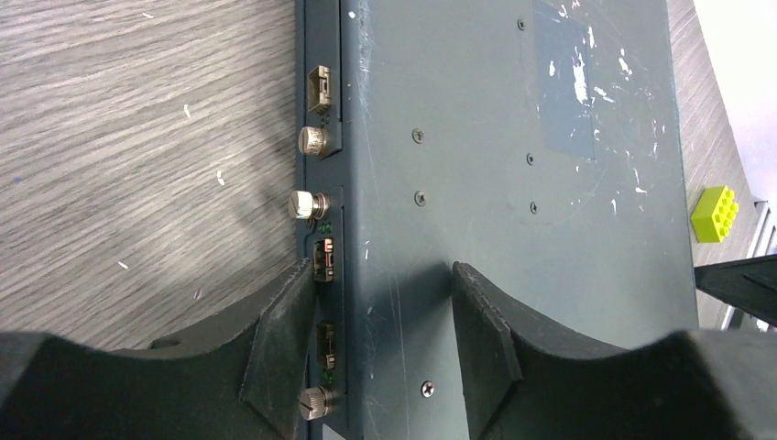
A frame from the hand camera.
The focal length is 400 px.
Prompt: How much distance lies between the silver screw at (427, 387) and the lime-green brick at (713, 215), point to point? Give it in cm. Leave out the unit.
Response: 42.0

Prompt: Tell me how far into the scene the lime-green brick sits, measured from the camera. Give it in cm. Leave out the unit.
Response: 40.4

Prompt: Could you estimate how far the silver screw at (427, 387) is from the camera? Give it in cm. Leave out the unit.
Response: 14.2

